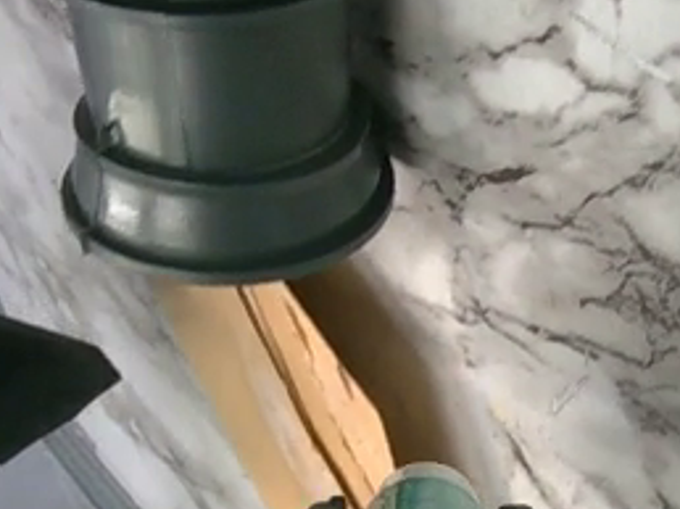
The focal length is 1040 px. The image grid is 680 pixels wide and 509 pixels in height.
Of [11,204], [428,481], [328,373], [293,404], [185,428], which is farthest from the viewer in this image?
[11,204]

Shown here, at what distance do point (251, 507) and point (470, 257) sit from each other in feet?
0.744

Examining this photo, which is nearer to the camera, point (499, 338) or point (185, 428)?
point (499, 338)

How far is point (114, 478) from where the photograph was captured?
609mm

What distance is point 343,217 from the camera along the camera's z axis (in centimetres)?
16.8

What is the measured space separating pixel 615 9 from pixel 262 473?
0.237 m

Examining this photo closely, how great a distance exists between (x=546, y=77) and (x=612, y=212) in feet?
0.068

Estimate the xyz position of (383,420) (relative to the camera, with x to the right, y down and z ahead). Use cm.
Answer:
(1.0, 3.9, 23.8)

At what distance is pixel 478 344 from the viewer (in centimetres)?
18.9

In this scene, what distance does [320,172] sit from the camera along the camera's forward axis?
16.1cm

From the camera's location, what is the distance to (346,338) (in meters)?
0.239

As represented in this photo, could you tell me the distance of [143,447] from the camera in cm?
50.0

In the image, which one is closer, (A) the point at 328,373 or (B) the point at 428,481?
(B) the point at 428,481

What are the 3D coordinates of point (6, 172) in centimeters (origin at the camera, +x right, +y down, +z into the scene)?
(-14.8, -3.5, 49.5)

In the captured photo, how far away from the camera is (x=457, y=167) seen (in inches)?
6.81

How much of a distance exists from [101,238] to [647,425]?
0.089m

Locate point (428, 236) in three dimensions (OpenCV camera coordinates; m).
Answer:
(0.016, -0.003, 0.190)

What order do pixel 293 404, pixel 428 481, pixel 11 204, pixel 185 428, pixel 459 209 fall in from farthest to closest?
pixel 11 204, pixel 185 428, pixel 293 404, pixel 459 209, pixel 428 481

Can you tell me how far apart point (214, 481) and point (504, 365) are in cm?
24.9

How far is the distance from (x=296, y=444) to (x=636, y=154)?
17.5 centimetres

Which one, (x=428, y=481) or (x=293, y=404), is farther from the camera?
(x=293, y=404)

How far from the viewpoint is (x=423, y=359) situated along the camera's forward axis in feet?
0.692

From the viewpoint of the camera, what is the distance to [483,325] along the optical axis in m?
0.185
